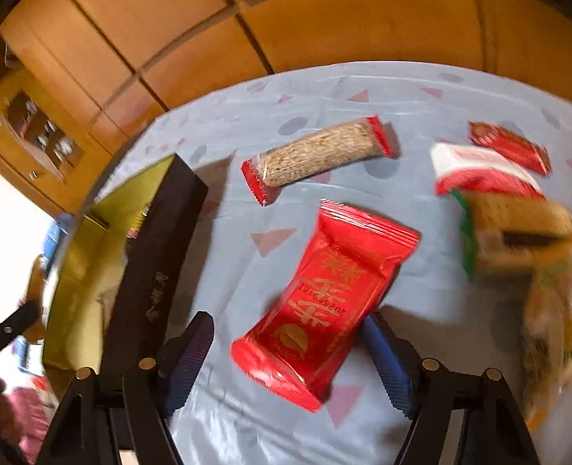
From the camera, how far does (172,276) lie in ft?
0.584

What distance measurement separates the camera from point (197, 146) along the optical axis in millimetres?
311

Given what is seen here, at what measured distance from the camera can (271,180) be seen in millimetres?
181

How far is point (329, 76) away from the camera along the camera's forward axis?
0.276 m

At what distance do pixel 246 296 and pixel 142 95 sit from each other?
734 mm

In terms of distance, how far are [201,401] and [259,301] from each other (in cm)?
7.9

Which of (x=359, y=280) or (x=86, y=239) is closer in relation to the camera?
(x=359, y=280)

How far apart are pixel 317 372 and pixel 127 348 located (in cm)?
12.6

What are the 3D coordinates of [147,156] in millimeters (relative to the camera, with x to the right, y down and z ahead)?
(-281, -159, 417)

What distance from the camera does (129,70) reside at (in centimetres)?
45.8

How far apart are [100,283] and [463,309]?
389 mm

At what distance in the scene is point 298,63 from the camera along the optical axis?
13.97 inches

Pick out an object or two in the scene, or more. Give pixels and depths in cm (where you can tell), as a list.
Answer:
- white-and-red packet (481, 168): 11.3 cm
- patterned cloth (250, 427): 10.3 cm
- red packet (328, 281): 11.7 cm
- brown cracker pack (524, 227)

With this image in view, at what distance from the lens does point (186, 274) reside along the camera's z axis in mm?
187

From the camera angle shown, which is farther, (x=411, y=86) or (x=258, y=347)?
(x=411, y=86)

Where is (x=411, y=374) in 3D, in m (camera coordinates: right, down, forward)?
(0.041, 0.046, 0.061)

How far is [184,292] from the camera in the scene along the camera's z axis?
177mm

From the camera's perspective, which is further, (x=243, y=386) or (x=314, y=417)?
(x=243, y=386)
